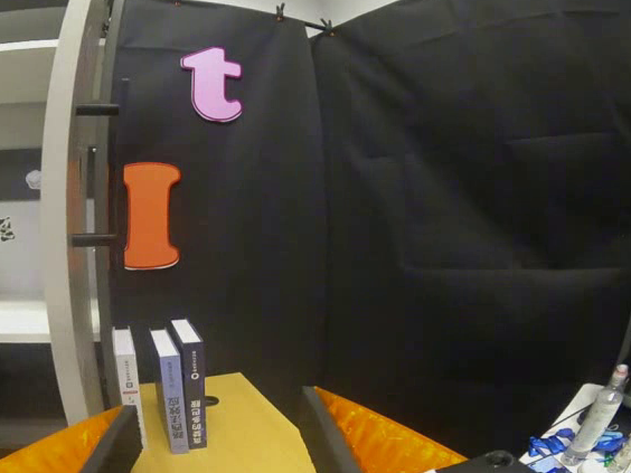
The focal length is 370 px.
**Question:** is the camera less than 200 cm away from the spot at (266, 339)
Return JSON.
**Answer:** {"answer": true}

**Question:** How long would a straight line from the spot at (499, 278) to the spot at (260, 169) be (centimetres)? Return JSON.
**Answer:** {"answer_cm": 75.7}

**Question:** Depth reading at the spot at (241, 204) (centimetres)? Return JSON.
**Answer:** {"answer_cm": 100.6}

**Question:** At what distance from the camera does the spot at (6, 433) appear (centimetres)? Return JSON.
**Answer:** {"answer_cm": 31.9}

